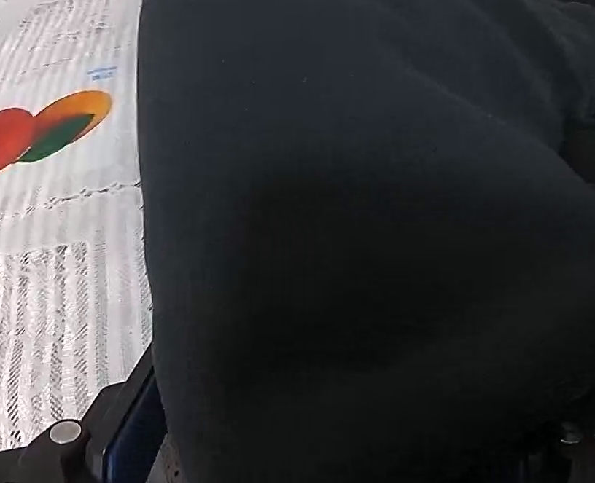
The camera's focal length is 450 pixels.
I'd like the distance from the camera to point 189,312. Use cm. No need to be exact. approx. 8 cm
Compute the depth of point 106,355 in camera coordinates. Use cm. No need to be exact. approx. 12 cm
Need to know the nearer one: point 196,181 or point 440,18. point 196,181
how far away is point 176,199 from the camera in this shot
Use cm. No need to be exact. approx. 9 cm
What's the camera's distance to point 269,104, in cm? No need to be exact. approx. 9 cm
